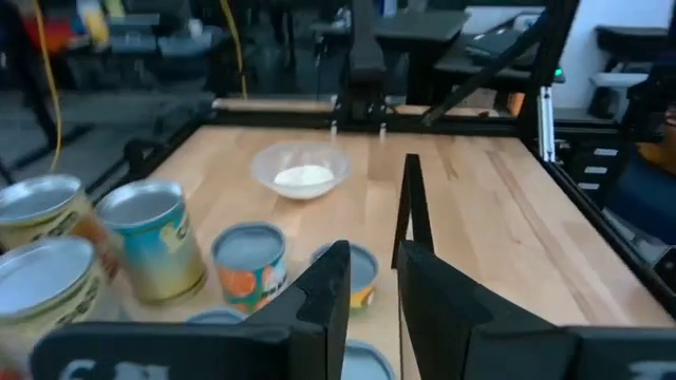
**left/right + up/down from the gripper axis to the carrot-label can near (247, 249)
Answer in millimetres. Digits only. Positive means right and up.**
-97, -101

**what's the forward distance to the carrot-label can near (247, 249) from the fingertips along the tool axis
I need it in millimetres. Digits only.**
183

